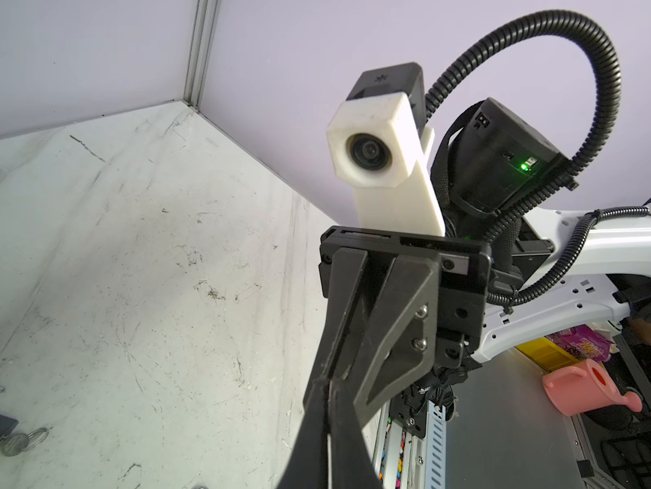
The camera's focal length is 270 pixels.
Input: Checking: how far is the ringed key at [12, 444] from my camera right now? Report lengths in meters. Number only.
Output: 0.259
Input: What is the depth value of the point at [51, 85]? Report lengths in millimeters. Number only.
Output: 453
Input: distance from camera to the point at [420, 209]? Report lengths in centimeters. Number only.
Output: 14.9
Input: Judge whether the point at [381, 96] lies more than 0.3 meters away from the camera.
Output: No
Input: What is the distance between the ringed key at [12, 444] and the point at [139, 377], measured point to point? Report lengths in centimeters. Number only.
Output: 10.1
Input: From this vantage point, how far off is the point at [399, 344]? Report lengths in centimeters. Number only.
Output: 15.0
